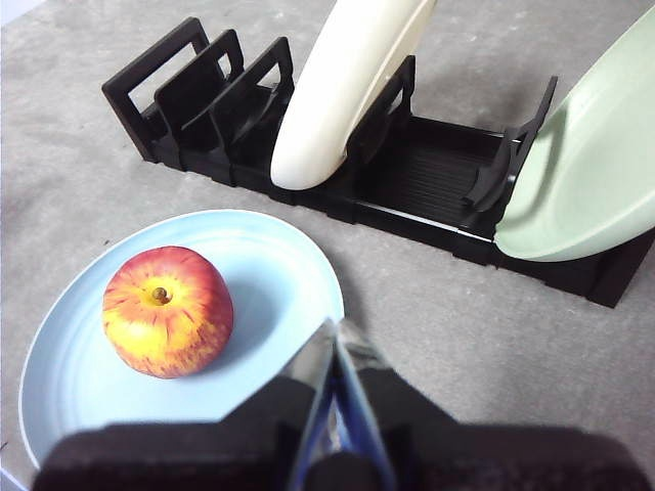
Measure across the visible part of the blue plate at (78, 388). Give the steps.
True span: about 19.6 cm
Opposite edges: (26, 362), (337, 282)
Apparent span = sqrt((337 - 26)^2 + (362 - 282)^2) = 321 px
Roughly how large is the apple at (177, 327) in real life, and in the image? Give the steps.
True span: about 7.4 cm
Opposite edges: (133, 257), (203, 367)
Apparent span = sqrt((203 - 133)^2 + (367 - 257)^2) = 130 px
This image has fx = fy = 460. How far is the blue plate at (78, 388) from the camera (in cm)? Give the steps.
Depth = focal length * true span / apparent span = 460 * 19.6 / 321 = 28.1 cm
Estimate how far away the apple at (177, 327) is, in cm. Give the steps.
Depth = focal length * true span / apparent span = 460 * 7.4 / 130 = 26.2 cm
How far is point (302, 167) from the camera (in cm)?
26.6
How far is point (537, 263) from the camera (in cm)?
28.5
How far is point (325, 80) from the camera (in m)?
0.22
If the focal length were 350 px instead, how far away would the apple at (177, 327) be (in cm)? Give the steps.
Depth = focal length * true span / apparent span = 350 * 7.4 / 130 = 19.9 cm
